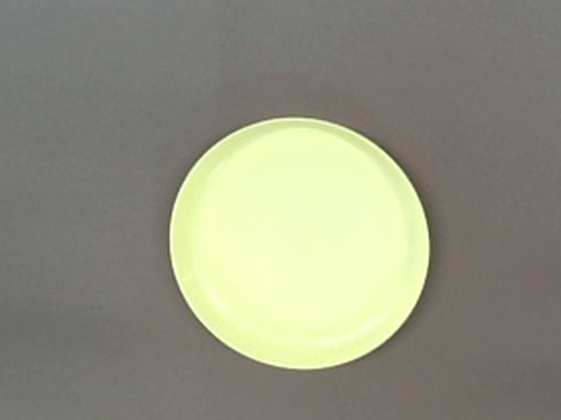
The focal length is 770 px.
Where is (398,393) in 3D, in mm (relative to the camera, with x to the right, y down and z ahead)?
(91, 143, 578)

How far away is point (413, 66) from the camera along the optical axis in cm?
52.9

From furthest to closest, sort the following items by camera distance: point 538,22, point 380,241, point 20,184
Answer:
1. point 20,184
2. point 380,241
3. point 538,22

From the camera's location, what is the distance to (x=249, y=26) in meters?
0.544

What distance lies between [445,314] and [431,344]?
0.085 feet

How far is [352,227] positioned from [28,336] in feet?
0.882

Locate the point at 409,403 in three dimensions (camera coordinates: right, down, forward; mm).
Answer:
(101, 151, 578)

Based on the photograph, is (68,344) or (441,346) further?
(68,344)

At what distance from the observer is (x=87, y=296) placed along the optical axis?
60.4cm

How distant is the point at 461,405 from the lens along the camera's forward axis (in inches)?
22.47

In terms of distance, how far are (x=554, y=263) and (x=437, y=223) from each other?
0.091 m

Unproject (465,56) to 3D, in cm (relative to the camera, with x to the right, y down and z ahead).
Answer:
(12.7, -10.5, 52.2)

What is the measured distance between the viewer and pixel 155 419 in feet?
2.021

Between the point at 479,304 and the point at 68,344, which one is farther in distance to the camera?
the point at 68,344

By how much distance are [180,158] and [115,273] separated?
0.337 ft

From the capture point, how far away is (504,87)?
0.521 metres

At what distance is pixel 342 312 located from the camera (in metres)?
0.566

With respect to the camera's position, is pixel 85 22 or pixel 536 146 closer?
pixel 536 146

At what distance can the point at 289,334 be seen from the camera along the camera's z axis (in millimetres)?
575

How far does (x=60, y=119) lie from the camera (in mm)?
579

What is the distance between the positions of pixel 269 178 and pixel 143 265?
0.392ft

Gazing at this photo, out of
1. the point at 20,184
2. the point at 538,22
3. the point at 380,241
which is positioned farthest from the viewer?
the point at 20,184

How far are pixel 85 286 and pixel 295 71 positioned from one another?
0.748 ft
